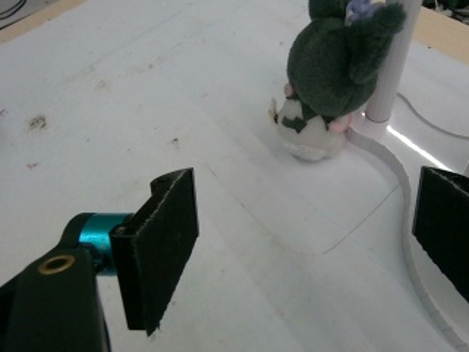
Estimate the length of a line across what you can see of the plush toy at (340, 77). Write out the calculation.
Physical size ≈ 5.7 cm
Edges: (289, 57), (372, 90)
Size in the image = √((372 − 289)² + (90 − 57)²) = 89 px
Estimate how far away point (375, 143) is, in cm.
24.8
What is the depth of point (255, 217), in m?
0.240
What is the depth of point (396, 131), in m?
0.252
